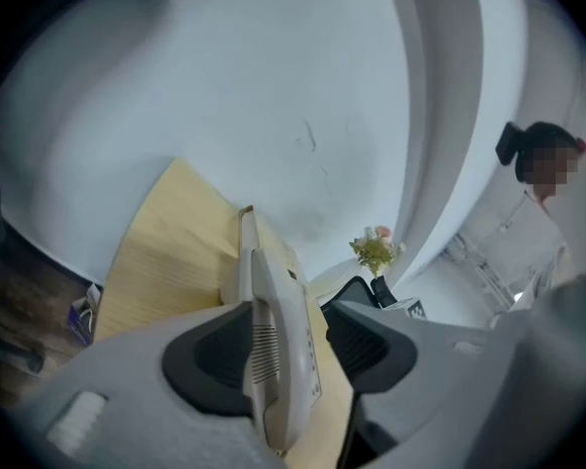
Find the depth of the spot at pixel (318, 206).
Approximately 49.6 cm.
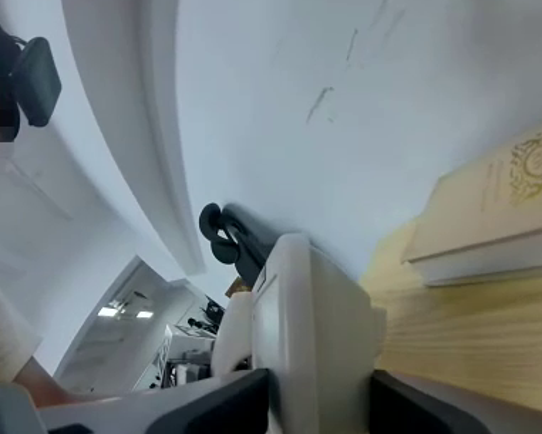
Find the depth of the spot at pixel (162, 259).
Approximately 259.5 cm.
